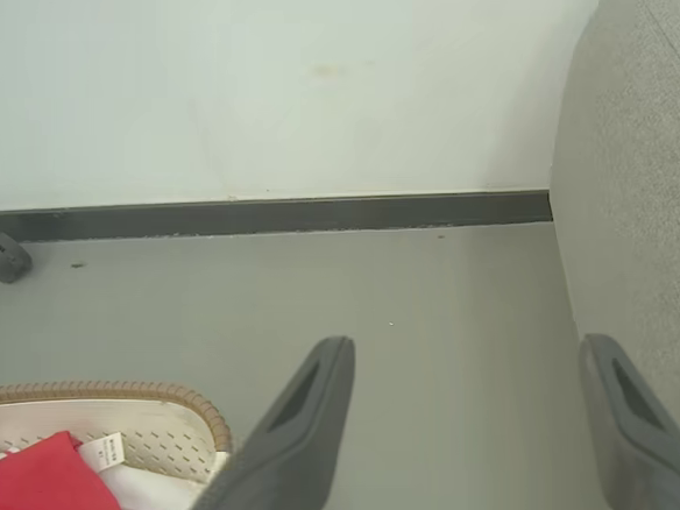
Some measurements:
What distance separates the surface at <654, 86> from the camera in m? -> 0.31 m.
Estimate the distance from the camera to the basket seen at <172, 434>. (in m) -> 0.45 m.
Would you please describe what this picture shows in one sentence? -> Two open gray gripper fingers are above a gray floor by a white wall with a dark baseboard, with a basket holding red and white cloth at the lower left and a large speckled gray object on the right.
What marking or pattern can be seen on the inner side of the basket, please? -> Rows of small slits
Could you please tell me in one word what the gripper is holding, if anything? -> Nothing
